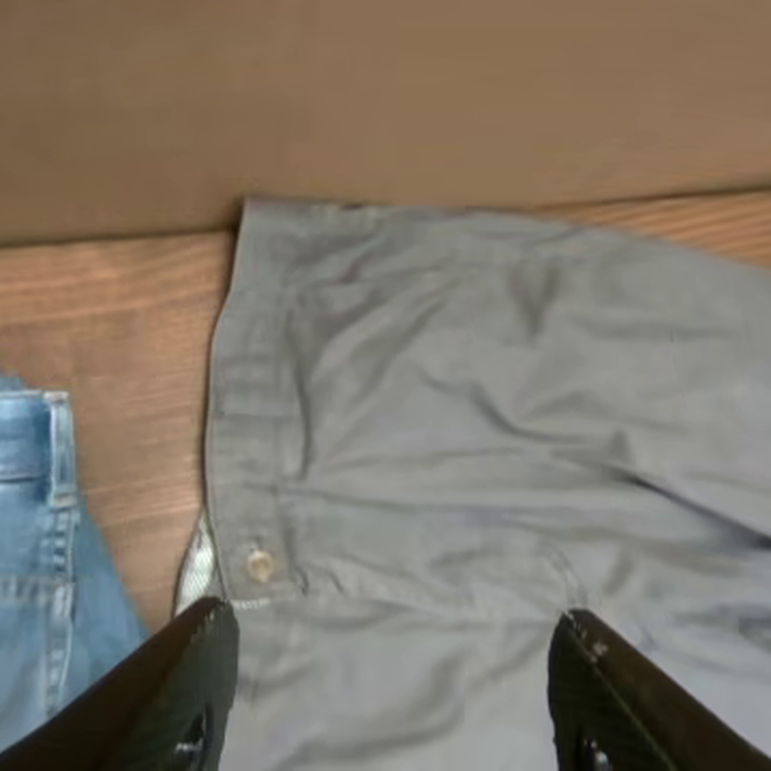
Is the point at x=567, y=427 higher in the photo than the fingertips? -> yep
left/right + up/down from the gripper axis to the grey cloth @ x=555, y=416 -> 4.0 inches to the right and 5.6 inches down
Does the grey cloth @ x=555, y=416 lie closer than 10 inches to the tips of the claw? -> nope
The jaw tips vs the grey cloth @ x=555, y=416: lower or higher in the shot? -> lower
